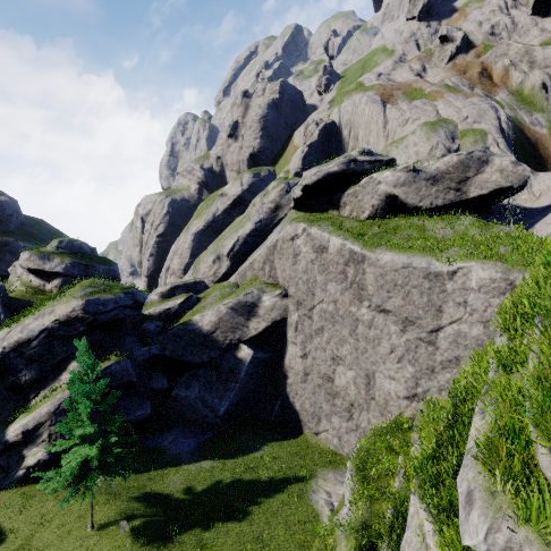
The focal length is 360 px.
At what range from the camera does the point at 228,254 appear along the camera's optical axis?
1702 inches

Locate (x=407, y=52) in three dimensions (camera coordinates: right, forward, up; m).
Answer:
(26.03, 68.14, 44.03)

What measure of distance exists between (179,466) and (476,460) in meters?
25.5

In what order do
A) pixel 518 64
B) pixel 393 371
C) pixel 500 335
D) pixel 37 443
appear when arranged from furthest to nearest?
pixel 518 64
pixel 37 443
pixel 393 371
pixel 500 335

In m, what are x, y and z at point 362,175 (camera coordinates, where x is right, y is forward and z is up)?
(7.80, 31.93, 9.10)

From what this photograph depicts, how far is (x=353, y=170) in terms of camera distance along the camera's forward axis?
103ft

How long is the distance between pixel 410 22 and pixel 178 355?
82122 millimetres

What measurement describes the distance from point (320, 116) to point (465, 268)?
59.1 m

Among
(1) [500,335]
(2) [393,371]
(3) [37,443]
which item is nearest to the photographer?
(1) [500,335]

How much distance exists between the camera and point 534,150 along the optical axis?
149 ft

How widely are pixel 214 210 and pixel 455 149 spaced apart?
38.5m

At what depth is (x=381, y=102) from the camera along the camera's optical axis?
5212 cm

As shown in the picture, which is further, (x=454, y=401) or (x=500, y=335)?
(x=454, y=401)

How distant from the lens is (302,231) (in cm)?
3011

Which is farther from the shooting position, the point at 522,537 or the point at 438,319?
the point at 438,319

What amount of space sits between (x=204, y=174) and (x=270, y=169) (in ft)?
43.9

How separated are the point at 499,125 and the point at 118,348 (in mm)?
48303

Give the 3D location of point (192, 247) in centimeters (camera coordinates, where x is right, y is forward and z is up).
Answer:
(-1407, 6125, 490)

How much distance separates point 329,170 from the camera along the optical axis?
3108cm

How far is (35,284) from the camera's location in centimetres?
3519

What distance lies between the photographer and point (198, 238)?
61.8 metres

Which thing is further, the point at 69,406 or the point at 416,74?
the point at 416,74

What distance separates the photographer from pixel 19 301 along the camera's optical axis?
32.4 meters
